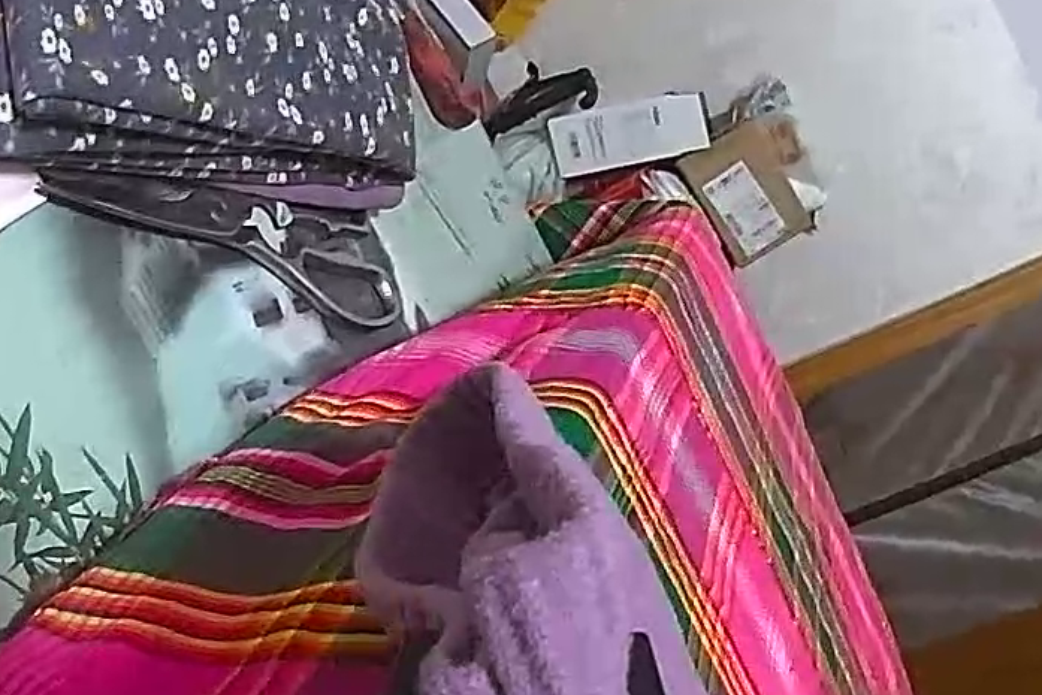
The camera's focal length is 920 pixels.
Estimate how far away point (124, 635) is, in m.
0.20
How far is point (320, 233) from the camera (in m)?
0.43
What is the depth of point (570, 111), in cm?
140.8
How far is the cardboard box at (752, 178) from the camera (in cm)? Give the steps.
Physical span: about 19.1 cm
Endpoints: (727, 133), (787, 241)
Span in the image = sqrt((787 - 727)^2 + (241 - 133)^2) = 124 px
Distance from the camera = focal length * physical span / span in the image = 920 * 19.1 / 124 = 141.7 cm
